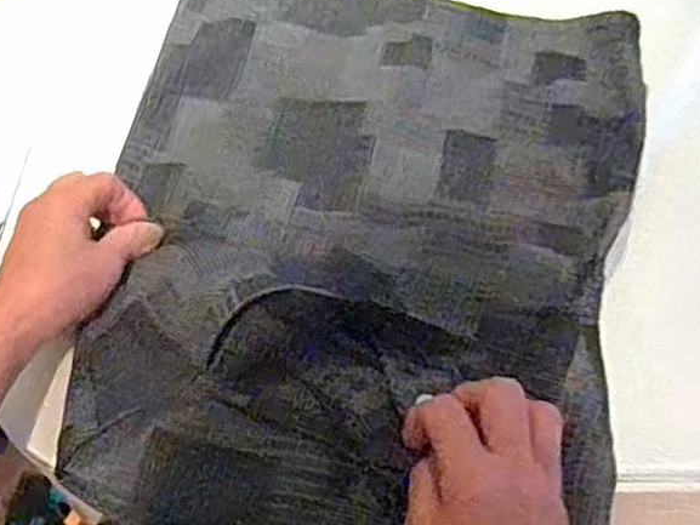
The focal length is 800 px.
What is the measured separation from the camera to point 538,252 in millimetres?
529

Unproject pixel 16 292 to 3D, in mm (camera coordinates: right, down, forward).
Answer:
(-174, 16, 404)

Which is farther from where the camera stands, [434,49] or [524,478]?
[434,49]

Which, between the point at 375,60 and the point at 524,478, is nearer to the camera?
the point at 524,478

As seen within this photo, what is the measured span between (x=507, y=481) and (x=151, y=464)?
19.9 centimetres

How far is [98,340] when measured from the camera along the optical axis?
464mm

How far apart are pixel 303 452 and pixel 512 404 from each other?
0.406ft

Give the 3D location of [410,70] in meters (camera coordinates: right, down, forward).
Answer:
(0.043, -0.139, 0.603)

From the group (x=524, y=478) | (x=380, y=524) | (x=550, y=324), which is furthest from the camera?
(x=550, y=324)

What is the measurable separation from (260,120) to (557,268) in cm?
23.1

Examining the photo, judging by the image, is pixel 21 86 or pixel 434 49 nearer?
pixel 434 49

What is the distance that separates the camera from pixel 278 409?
0.463 metres

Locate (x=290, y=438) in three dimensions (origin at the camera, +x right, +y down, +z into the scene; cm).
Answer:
(-3.5, 10.2, 46.0)

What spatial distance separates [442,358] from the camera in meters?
0.469

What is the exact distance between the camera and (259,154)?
56.9 centimetres

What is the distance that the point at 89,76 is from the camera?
1564 millimetres

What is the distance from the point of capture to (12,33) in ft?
4.889

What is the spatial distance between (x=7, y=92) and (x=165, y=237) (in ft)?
3.982

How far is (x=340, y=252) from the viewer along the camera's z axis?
1.694 ft

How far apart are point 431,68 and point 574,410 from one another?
10.80 inches

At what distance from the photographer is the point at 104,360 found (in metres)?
0.458

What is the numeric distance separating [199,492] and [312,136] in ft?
0.861

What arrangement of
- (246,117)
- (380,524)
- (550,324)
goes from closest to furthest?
(380,524) → (550,324) → (246,117)
